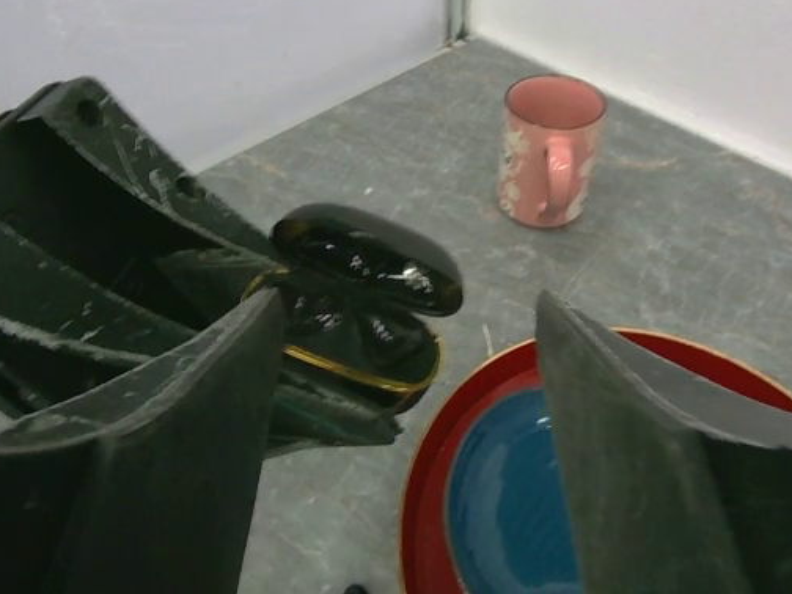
To line up with the red plate at <511, 370>, the gripper must shift right.
Depth-wise, along the approach, the red plate at <511, 370> lies in front of the fingers by 130 mm.
